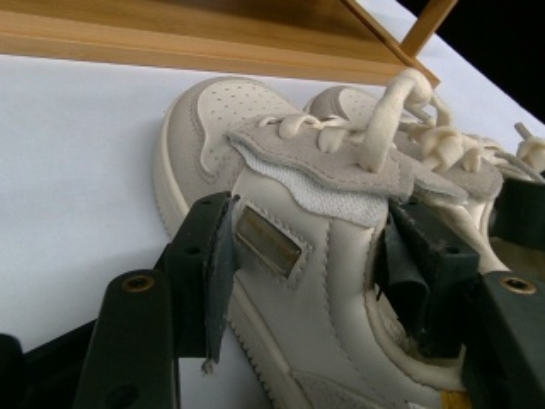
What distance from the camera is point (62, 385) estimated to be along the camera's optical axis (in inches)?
2.47

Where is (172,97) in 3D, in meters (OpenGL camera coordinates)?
(-0.052, 0.055, -0.192)

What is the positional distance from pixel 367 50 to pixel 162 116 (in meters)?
0.231

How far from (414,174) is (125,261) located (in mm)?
97

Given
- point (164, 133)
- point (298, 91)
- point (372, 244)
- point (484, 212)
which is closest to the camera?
point (372, 244)

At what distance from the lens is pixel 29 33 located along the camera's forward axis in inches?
6.55

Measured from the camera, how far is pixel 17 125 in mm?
144

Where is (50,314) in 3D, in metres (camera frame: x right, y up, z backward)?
(-0.065, -0.032, -0.107)

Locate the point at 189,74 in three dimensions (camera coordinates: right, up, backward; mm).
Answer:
(-47, 75, -212)

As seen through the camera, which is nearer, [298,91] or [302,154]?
[302,154]

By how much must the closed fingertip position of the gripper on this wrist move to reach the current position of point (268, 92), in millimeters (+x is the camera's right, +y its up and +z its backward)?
(-12, 55, -45)

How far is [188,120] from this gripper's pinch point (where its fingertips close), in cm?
5.8

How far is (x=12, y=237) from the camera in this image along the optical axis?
11.7 cm

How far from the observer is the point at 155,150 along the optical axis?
0.139 meters

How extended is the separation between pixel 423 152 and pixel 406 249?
0.046m

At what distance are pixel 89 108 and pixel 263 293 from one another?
12.3 cm

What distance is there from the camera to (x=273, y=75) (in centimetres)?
24.8

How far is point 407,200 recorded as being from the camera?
0.091 metres

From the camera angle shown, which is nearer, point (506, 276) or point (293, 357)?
point (506, 276)

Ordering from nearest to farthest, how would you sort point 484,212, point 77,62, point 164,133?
point 484,212, point 164,133, point 77,62

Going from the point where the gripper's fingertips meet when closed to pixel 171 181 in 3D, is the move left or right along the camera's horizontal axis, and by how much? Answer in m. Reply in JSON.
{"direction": "left", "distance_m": 0.045}

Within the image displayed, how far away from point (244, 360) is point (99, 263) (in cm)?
5.8

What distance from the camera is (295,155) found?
0.313 ft

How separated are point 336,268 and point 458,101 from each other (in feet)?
1.139

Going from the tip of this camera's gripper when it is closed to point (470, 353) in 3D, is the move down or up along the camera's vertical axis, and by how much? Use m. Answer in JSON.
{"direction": "down", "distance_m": 0.021}

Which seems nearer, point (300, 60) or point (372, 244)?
point (372, 244)

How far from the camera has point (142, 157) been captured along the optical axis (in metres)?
0.159
